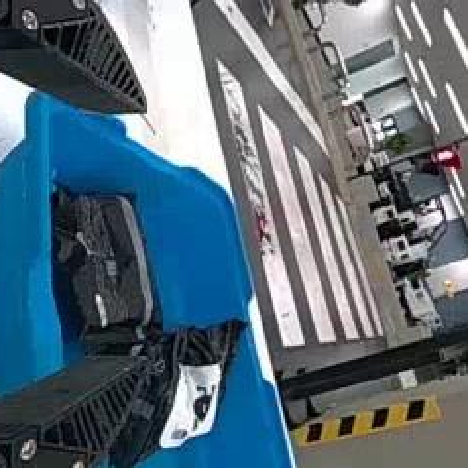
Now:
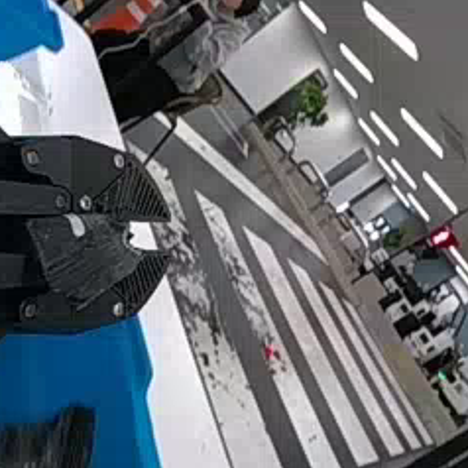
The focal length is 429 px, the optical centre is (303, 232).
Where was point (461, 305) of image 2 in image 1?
[444, 222]
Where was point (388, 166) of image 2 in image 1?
[413, 66]
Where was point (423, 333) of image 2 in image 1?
[402, 240]
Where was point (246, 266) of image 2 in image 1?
[254, 147]
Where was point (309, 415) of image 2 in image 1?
[287, 295]
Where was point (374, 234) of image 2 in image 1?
[380, 134]
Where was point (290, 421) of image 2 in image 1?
[270, 297]
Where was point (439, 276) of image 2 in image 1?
[432, 190]
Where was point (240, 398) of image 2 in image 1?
hidden
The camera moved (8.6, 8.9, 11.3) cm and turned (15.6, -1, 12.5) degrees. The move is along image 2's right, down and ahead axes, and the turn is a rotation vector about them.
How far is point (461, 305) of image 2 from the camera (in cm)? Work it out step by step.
Same point in image 1: (444, 222)
Lens distortion: small
Without the rotation = (444, 222) rotated by (-15.6, 1, -12.5) degrees = (463, 308)
Disparity in y = 308 - 305 = 3 px, too small to triangulate
Depth ≈ 967.8 cm
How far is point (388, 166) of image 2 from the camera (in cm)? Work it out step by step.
Same point in image 1: (413, 66)
Lens distortion: small
Without the rotation = (413, 66) rotated by (-15.6, 1, -12.5) degrees = (389, 170)
Disparity in y = 170 - 166 = 4 px, too small to triangulate
Depth ≈ 842.3 cm
